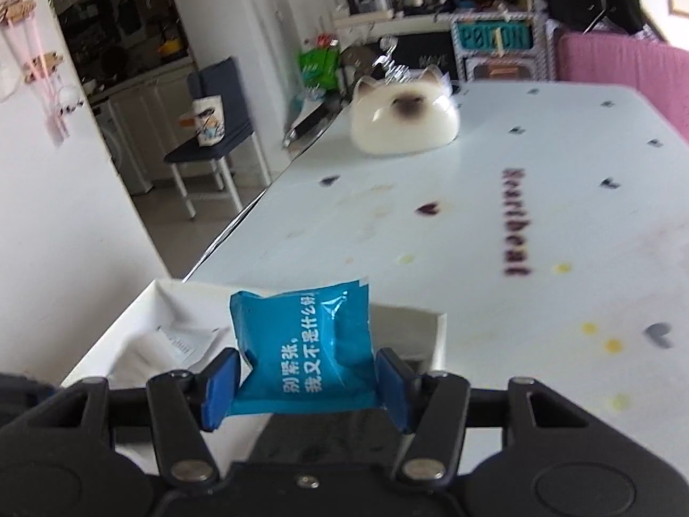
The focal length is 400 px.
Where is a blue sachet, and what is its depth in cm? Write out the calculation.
Position in the image: (305, 350)
Edge pixels: (292, 291), (303, 414)
Size in the image = √((303 - 292)² + (414 - 291)²) = 123 px
Actual size ≈ 4.6 cm
Distance = focal length · actual size / size in the image = 400 · 4.6 / 123 = 15.0 cm
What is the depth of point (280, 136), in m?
2.167
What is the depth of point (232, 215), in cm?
217.7
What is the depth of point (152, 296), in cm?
35.5
